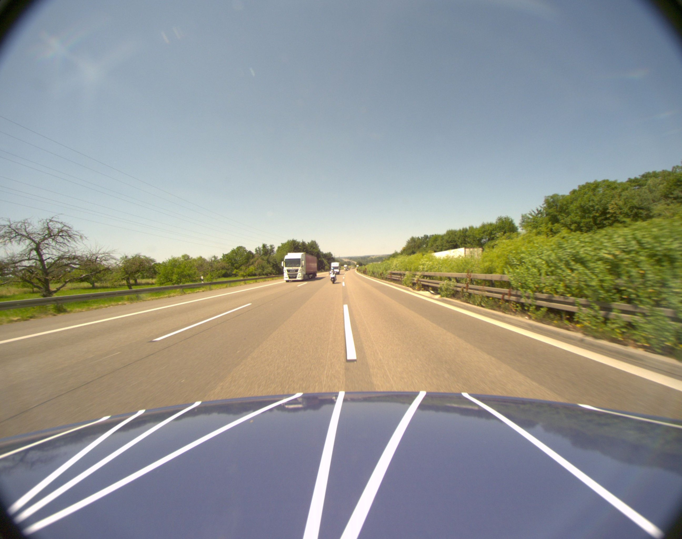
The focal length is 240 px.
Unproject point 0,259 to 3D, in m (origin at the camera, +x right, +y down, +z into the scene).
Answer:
(-32.06, -1.22, 22.49)

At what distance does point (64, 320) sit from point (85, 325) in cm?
247

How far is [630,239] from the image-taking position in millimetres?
4406

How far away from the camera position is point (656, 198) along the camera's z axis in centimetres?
2374

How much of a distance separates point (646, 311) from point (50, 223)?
4004 centimetres

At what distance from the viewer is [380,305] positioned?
10839mm

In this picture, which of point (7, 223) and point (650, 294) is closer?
point (650, 294)

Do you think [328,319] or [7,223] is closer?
[328,319]

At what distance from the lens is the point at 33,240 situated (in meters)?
23.4

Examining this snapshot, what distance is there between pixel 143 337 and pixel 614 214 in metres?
44.0

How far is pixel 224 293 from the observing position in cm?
1903

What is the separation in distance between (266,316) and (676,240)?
385 inches

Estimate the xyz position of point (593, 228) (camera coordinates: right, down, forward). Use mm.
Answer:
(31687, -5532, 30155)

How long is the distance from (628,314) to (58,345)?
1233 cm

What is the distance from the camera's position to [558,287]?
18.1 ft

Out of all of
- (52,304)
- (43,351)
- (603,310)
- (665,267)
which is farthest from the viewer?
(52,304)

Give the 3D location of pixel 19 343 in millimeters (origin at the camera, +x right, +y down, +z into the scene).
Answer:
(-8512, 1870, 6310)

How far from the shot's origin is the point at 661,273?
12.6ft

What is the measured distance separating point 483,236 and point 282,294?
172 ft

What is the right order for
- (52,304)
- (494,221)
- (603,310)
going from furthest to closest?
(494,221) → (52,304) → (603,310)

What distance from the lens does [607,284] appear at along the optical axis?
4.32 metres

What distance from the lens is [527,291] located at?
604cm

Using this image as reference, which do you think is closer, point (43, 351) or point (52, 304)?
point (43, 351)
